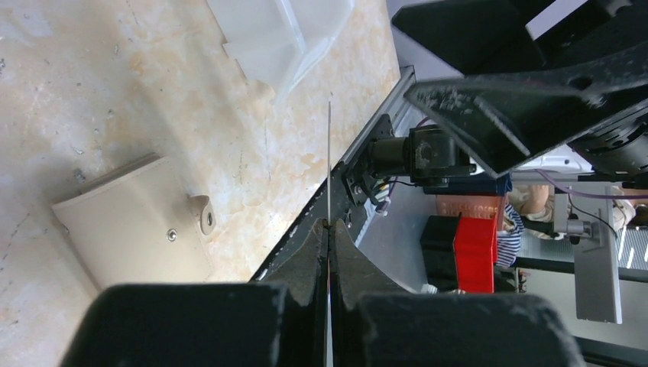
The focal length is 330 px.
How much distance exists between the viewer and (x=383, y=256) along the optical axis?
60.1cm

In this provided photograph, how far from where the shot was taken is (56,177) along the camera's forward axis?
0.19 meters

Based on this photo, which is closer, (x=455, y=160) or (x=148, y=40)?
(x=148, y=40)

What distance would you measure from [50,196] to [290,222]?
22.6cm

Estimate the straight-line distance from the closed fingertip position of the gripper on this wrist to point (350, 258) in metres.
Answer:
0.05

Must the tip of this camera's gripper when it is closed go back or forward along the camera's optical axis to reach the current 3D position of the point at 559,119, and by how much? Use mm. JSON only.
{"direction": "forward", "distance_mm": 29}

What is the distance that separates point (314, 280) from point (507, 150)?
0.550ft

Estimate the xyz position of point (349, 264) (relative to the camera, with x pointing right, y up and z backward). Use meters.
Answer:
(0.006, -0.023, -0.092)

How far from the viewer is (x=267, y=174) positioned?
343 millimetres

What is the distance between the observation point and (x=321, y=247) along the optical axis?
106mm

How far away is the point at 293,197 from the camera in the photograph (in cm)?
38.0

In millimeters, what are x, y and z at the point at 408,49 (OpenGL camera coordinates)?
(174, 296, -726)

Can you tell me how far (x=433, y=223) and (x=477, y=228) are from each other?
106 millimetres

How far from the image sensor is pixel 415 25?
0.22m

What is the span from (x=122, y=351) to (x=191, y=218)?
0.24m

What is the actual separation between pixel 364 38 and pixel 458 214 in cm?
54.1

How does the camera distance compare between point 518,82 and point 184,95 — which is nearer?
point 518,82

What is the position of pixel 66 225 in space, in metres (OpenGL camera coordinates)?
(-0.149, -0.024, -0.184)

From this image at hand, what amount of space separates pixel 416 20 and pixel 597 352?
449.9 cm

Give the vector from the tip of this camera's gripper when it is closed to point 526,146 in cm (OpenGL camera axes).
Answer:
(11.3, 4.1, -3.8)

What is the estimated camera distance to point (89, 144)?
202 mm

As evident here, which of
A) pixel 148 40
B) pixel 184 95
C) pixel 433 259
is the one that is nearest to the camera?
pixel 148 40

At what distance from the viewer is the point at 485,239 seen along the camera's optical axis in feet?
2.40

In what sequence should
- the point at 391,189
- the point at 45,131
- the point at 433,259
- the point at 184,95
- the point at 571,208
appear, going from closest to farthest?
the point at 45,131 → the point at 184,95 → the point at 391,189 → the point at 433,259 → the point at 571,208

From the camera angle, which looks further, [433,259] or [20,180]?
[433,259]

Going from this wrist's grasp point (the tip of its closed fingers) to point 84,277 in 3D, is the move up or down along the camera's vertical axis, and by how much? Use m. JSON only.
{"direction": "down", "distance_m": 0.038}

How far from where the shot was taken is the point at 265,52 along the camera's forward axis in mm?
275
